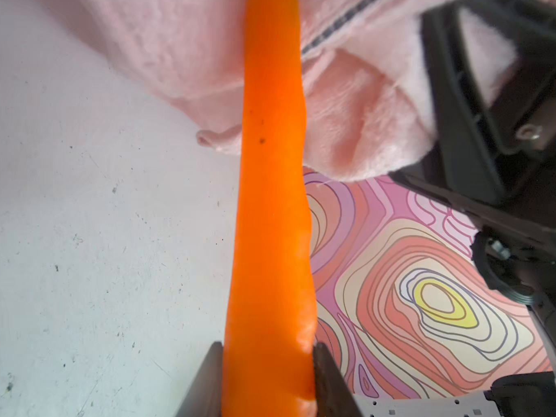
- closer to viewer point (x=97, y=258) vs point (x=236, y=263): Point (x=236, y=263)
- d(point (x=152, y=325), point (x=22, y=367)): 11 centimeters
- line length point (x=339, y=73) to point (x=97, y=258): 22 centimeters
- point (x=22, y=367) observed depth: 16 centimeters
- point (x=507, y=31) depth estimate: 10 centimeters
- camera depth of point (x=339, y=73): 11 centimeters
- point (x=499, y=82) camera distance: 11 centimeters
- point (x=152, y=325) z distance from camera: 26 centimeters
